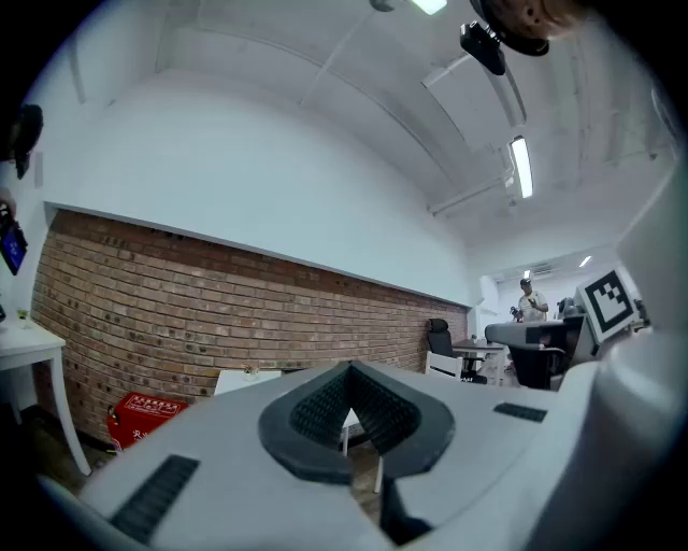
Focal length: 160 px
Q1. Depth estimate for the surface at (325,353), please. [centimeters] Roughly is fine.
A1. 104

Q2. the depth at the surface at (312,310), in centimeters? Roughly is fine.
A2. 105

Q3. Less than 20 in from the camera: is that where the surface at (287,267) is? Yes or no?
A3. No

